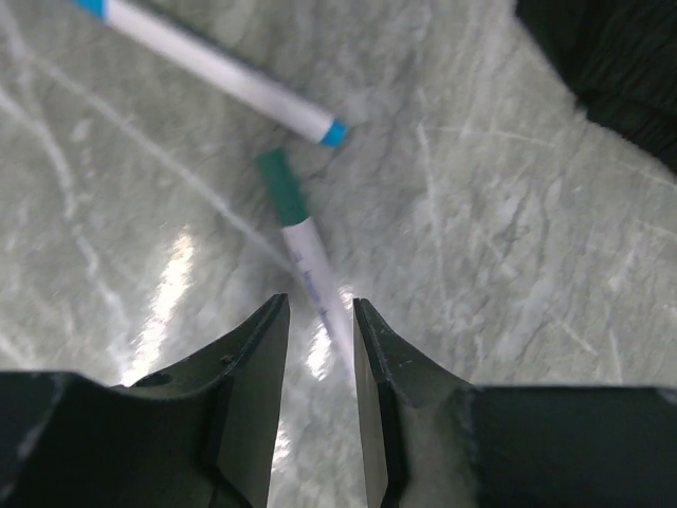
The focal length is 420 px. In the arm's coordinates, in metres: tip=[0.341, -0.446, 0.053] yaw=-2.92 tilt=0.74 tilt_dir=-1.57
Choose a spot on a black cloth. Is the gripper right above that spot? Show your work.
Black cloth: at (611, 48)
Where the gripper would land: (308, 284)
Offset right in the image ≈ 0.116 m
Offset up in the image ≈ 0.097 m
Image right, in the arm's axes = (cos(yaw), sin(yaw)) = (cos(-2.92), sin(-2.92)) = (-0.976, -0.220)
Image up, in the arm's axes = (-sin(yaw), cos(yaw)) = (0.220, -0.976)
Move = offset right · image right + offset up · image up = 0.116 · (-0.976, -0.220) + 0.097 · (0.220, -0.976) = (-0.092, -0.120) m
Target = tip + move = (0.341, -0.446) + (-0.092, -0.120) = (0.249, -0.566) m
Distance to move = √((-0.092)² + (-0.120)²) = 0.151 m
Lined up (within 0.02 m)? 0.151 ≥ 0.02, so no
